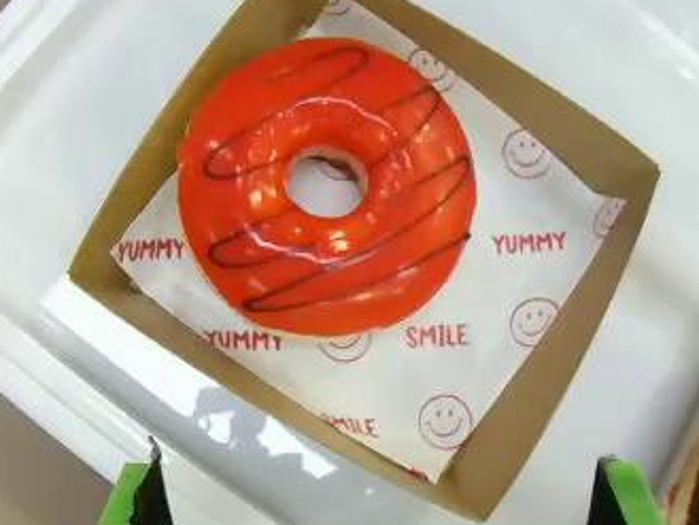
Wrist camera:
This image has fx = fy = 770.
Prompt: What's the straight distance from the spot at (x=587, y=419) over to the spot at (x=506, y=228)? Use cm. Reply in plain English.
Response: I'd say 7.1 cm.

Prompt: Estimate the distance from the camera to the spot at (x=636, y=324). Use cm. Reply in plain English.
Response: Roughly 25.9 cm.

Prompt: Measure the straight-line distance from the spot at (x=553, y=292) to the spot at (x=273, y=511). Use cm. Reply in plain English.
Response: approx 11.7 cm

Prompt: please estimate depth for the spot at (x=506, y=228)
Use cm. Reply in plain English.
Response: Maybe 25.6 cm.

Prompt: I'd like the distance from the camera to the spot at (x=553, y=292). Use cm. Reply in plain English.
Response: About 25.4 cm from the camera.

Prompt: Estimate the real-world distance between the spot at (x=347, y=132) and the spot at (x=636, y=324). Use cm. Reply in plain English.
Response: Straight line: 12.4 cm.

